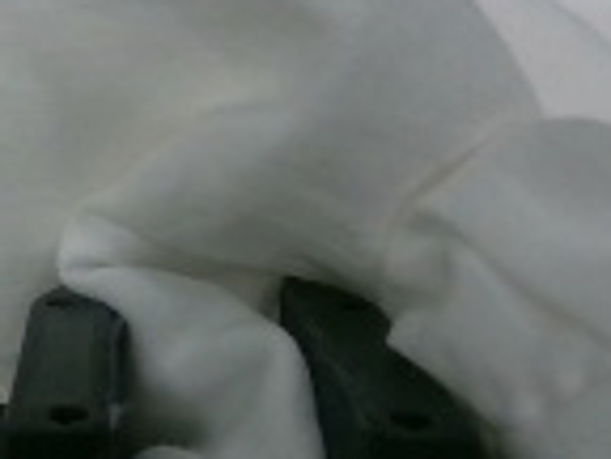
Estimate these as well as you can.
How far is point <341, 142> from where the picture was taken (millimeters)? 125 millimeters.
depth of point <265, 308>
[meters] Somewhere near 0.122 meters.
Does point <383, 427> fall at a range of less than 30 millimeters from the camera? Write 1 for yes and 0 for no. 0
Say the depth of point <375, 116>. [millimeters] The camera is 128 millimeters from point <375, 116>.
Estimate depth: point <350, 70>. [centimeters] 12.8 centimeters or so.
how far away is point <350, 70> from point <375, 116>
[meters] I get 0.007 meters.
